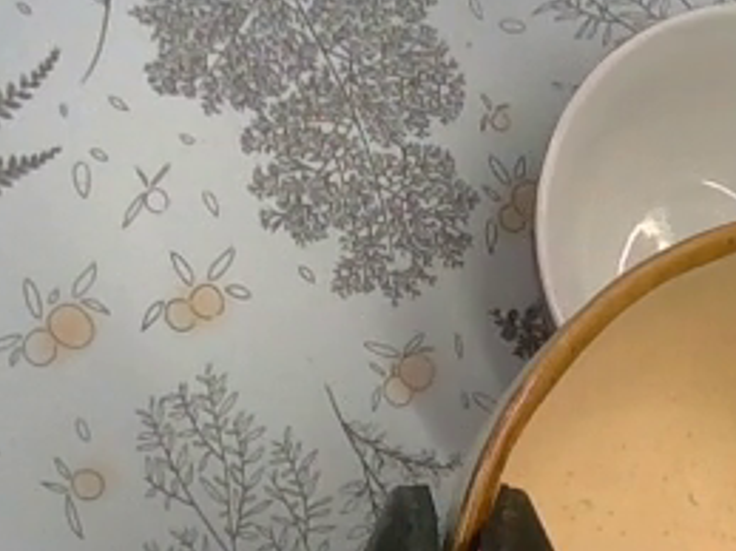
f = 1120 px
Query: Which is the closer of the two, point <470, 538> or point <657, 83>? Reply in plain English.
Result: Of the two, point <470, 538> and point <657, 83>, the one nearest the camera is point <470, 538>.
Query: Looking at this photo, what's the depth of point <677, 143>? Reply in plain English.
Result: From where the picture was taken, point <677, 143> is about 12.2 inches away.
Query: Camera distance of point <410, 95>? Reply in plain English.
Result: From where the picture was taken, point <410, 95> is about 12.9 inches away.
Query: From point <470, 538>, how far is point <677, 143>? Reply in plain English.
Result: A straight line from point <470, 538> to point <677, 143> would be 8.4 inches long.
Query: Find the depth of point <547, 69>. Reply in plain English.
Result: The camera is separated from point <547, 69> by 13.0 inches.
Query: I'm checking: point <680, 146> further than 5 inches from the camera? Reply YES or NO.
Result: YES
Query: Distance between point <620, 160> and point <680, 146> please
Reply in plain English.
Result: distance from point <620, 160> to point <680, 146> is roughly 0.8 inches
